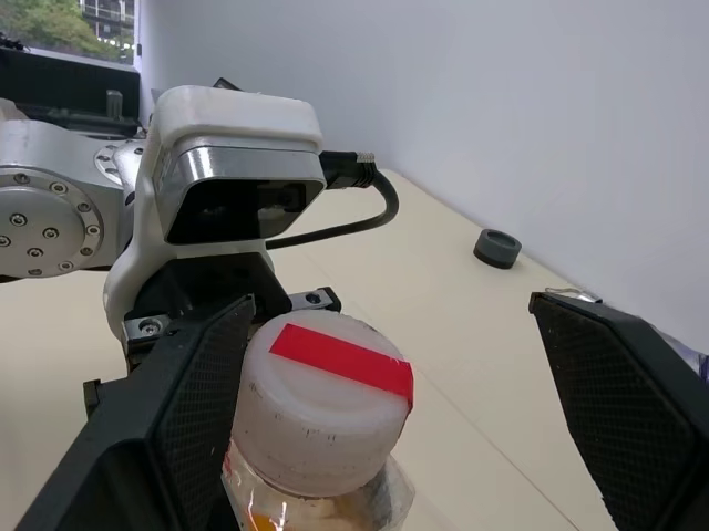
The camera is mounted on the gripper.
Point (x=209, y=112) is how far from point (x=441, y=407)? Give it in millimetres. Digits only.
Answer:
323
40 mm — is the pink-and-white cap at (x=325, y=410) closer than that to the camera? Yes or no?
Answer:
no
how far away is point (x=187, y=122) from the camera in this shot
Give it in millimetres. Digits only.
Answer:
109
